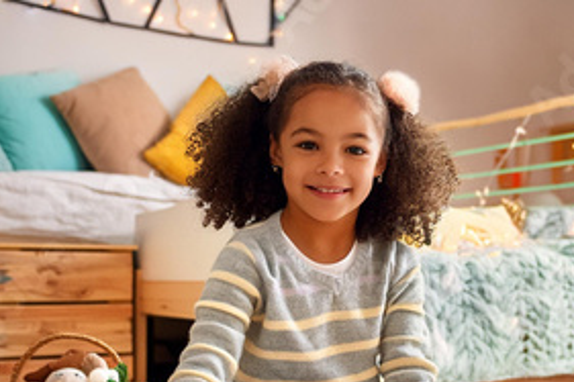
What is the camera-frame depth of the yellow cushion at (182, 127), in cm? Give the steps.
Edges: (227, 91), (159, 174)
True size parallel to the image plane: about 35.1 cm
Apparent size = sqrt((227 - 159)^2 + (174 - 91)^2) = 107 px
Focal length: about 990 px
Distance from the camera = focal length * true size / apparent size = 990 * 35.1 / 107 = 324.8 cm
